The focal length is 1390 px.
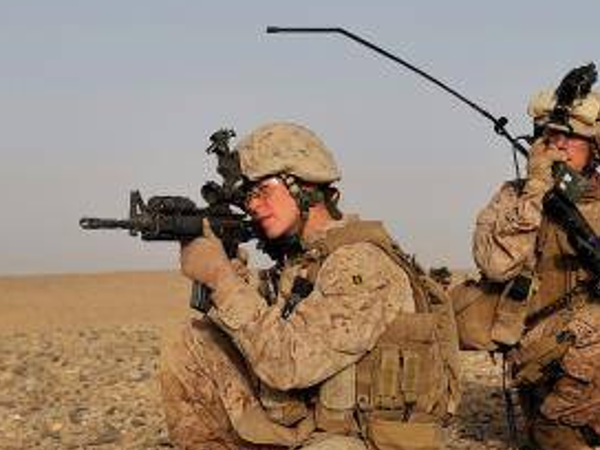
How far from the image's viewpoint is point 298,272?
664 centimetres

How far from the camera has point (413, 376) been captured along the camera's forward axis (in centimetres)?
639

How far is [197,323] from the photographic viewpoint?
6.90 m

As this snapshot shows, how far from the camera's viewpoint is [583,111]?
26.8 ft

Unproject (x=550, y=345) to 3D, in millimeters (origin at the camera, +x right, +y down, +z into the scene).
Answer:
(1429, 684, 8070)

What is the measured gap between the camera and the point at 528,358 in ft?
26.7

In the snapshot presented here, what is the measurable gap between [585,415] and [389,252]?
234cm

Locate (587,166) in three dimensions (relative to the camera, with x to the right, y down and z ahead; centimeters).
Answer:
(170, -35, 831)

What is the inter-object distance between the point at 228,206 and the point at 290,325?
0.72 meters

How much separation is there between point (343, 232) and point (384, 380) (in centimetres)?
70

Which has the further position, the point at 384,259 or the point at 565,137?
the point at 565,137

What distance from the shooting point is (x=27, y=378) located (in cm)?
1293

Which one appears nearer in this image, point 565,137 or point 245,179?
point 245,179

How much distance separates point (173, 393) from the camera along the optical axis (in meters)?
6.78

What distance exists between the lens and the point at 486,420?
984cm

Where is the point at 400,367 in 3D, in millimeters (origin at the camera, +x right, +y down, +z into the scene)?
(454, 644, 6395)

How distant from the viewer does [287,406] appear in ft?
21.6

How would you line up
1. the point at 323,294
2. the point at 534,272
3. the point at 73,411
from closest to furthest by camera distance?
the point at 323,294 < the point at 534,272 < the point at 73,411

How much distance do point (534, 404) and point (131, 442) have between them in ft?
10.1

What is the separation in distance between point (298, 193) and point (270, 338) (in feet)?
2.48

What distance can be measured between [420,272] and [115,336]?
916cm

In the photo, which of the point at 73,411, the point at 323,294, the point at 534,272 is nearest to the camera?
the point at 323,294
